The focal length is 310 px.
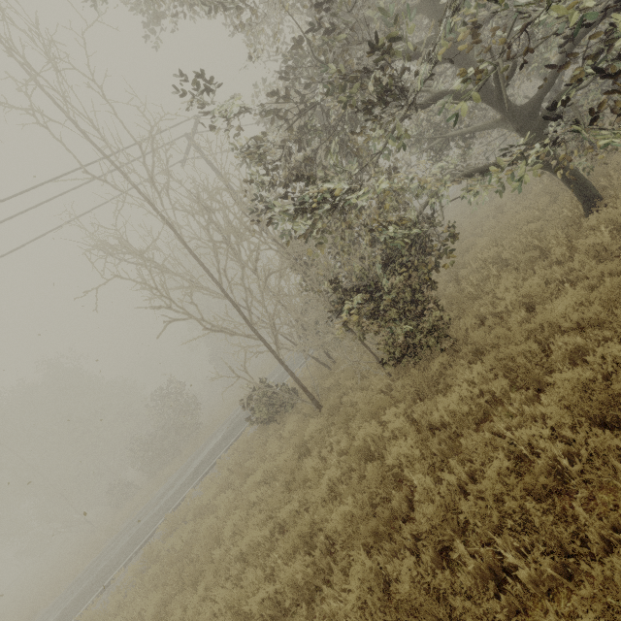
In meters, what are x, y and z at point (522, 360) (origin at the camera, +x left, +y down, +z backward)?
(-3.44, 0.81, -5.03)

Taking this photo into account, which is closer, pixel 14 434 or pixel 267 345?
pixel 267 345

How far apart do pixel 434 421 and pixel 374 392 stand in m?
2.92

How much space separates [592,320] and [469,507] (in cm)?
349

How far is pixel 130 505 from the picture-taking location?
842 inches

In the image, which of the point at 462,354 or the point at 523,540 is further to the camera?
the point at 462,354

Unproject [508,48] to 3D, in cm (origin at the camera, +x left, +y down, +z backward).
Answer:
(-250, -331, -392)

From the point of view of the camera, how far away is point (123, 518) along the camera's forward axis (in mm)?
20797

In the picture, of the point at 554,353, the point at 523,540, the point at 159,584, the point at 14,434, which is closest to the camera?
the point at 523,540

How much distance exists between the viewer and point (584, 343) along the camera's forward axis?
4.77 metres

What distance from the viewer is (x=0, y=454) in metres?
26.2

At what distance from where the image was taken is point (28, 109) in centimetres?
862

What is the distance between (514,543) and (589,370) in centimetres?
262

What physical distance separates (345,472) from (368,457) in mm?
686

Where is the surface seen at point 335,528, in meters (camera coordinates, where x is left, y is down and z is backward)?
(-0.44, 3.85, -5.49)

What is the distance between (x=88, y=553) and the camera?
778 inches

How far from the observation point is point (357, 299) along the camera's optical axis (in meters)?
7.04

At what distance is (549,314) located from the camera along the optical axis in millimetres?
5531

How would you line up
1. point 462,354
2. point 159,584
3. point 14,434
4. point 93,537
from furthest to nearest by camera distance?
point 14,434, point 93,537, point 159,584, point 462,354

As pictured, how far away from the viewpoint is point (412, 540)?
14.0 feet

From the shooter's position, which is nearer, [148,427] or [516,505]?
[516,505]

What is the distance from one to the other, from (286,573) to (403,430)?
10.1ft

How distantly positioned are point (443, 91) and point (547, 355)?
5970mm
